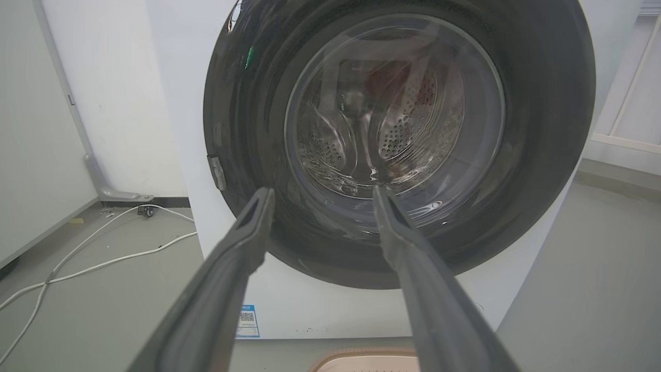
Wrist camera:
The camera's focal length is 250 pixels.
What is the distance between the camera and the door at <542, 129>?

31.8 cm

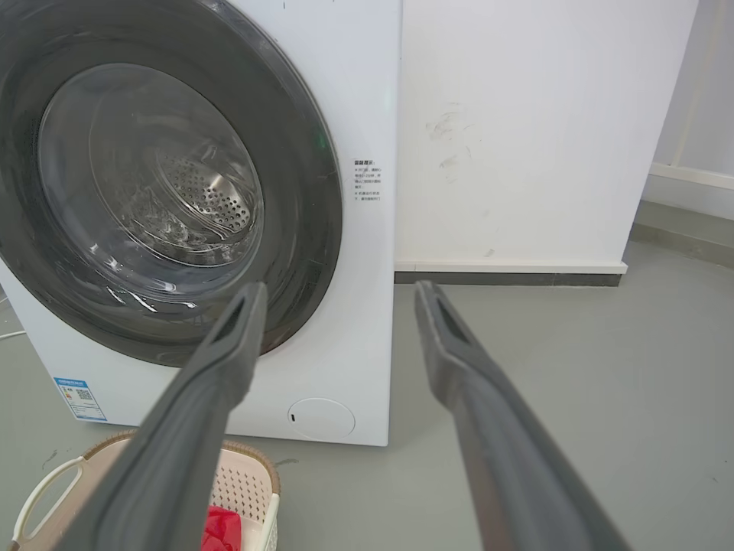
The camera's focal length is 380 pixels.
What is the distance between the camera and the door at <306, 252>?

43.6 cm

